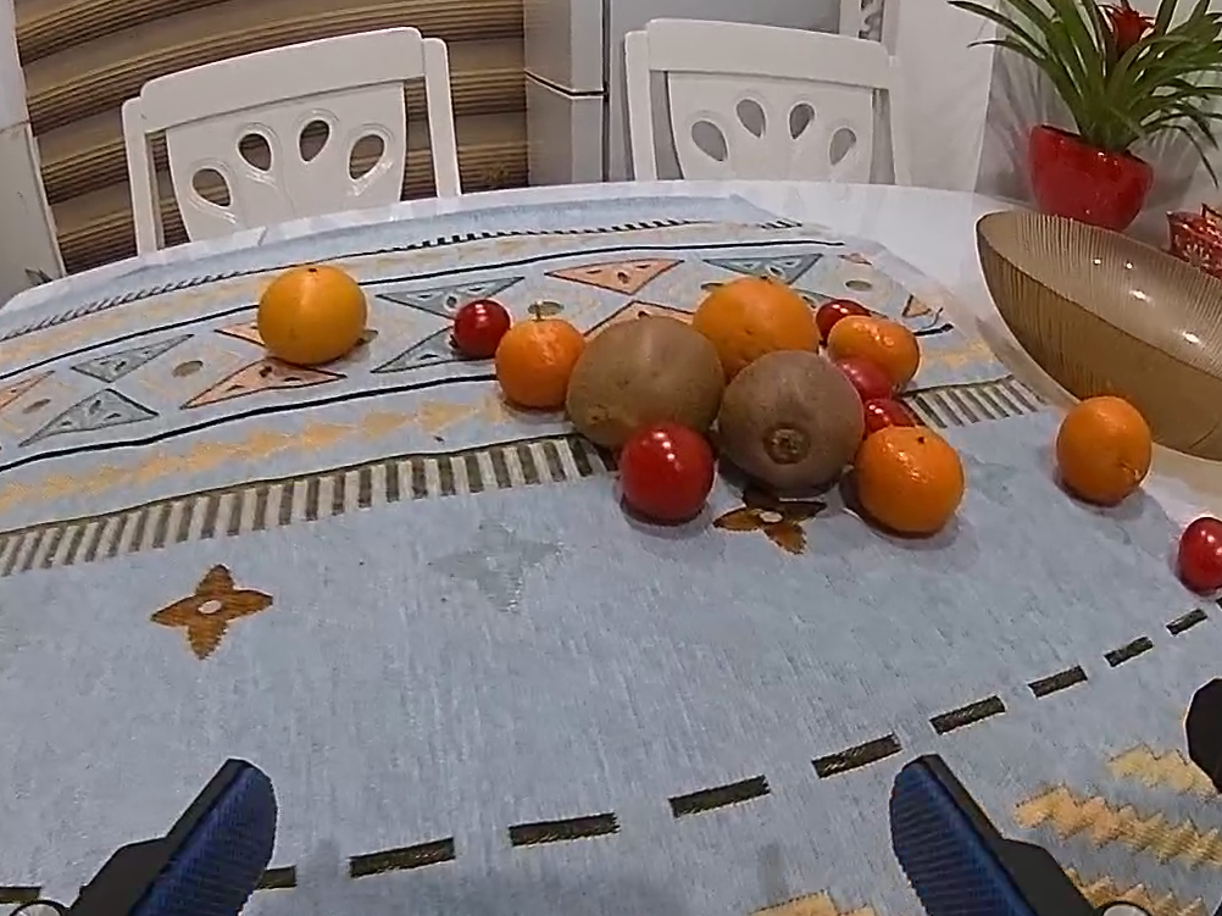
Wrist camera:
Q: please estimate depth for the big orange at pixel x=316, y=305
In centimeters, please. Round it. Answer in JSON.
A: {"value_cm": 34}
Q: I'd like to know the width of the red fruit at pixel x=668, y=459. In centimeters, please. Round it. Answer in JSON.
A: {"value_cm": 3}
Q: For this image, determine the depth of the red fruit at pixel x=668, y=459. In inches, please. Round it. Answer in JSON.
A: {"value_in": 10}
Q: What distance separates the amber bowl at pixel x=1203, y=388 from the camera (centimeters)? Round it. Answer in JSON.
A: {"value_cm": 25}
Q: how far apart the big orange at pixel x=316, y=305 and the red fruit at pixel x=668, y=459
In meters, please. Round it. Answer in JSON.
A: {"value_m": 0.20}
